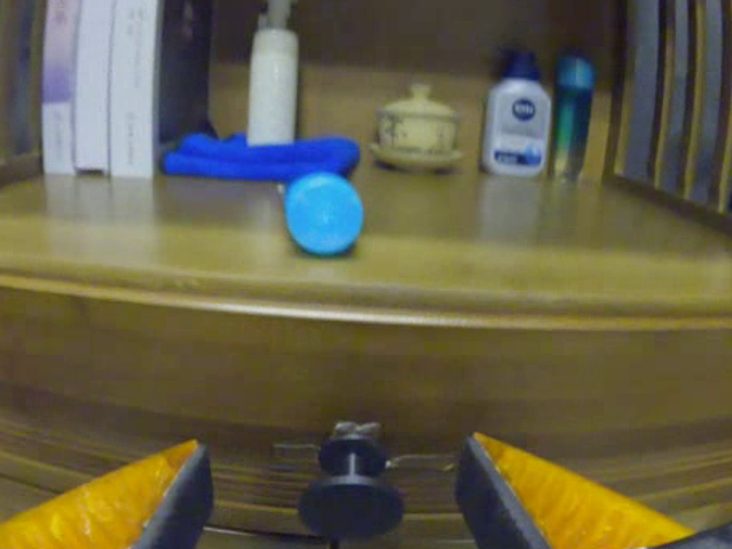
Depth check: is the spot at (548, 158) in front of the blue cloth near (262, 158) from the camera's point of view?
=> no
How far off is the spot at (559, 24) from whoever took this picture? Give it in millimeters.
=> 529mm
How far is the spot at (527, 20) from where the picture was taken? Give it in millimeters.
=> 528mm
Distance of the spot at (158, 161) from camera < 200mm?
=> no
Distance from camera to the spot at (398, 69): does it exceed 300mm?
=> yes
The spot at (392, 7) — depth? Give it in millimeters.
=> 525mm
